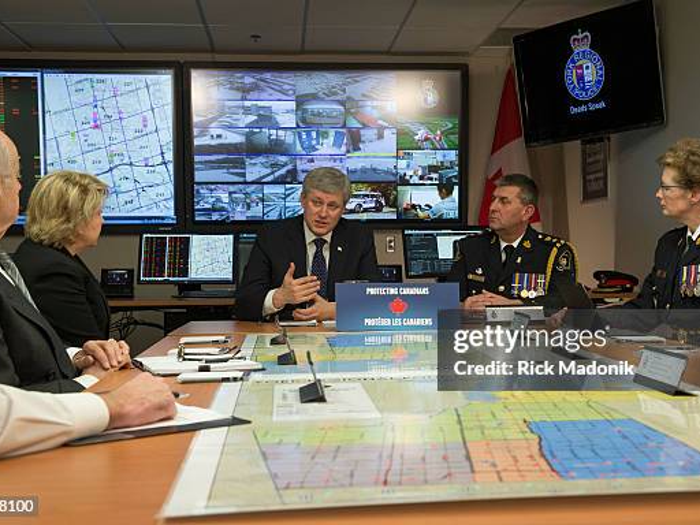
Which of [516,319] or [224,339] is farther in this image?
[224,339]

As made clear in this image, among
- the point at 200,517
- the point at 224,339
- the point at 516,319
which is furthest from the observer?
the point at 224,339

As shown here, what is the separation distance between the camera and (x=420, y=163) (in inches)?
229

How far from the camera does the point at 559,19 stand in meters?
5.26

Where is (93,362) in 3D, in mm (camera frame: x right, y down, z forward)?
(-659, 258, 2098)

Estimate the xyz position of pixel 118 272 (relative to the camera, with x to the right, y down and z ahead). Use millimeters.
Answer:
(-1512, 67, 5324)

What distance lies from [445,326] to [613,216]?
4.18 meters

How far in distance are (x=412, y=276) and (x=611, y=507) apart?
4264 mm

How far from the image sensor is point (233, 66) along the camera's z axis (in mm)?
5779

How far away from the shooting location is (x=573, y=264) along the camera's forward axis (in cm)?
353

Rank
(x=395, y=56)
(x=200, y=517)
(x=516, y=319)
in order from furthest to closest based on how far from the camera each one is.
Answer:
(x=395, y=56) > (x=516, y=319) > (x=200, y=517)

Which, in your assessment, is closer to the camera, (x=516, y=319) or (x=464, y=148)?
(x=516, y=319)

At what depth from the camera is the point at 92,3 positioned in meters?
4.84

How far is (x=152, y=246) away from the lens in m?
5.11

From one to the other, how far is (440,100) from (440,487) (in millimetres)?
5249

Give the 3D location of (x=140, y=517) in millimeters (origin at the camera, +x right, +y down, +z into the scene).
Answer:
(-213, 259, 828)

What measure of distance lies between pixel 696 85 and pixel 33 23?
3987 mm

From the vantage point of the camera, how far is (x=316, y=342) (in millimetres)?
2310

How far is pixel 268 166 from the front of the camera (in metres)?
5.80

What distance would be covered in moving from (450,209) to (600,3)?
1708 millimetres

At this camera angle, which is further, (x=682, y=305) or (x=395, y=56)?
(x=395, y=56)

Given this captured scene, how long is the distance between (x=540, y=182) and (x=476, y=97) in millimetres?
799

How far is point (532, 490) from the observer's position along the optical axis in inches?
33.0
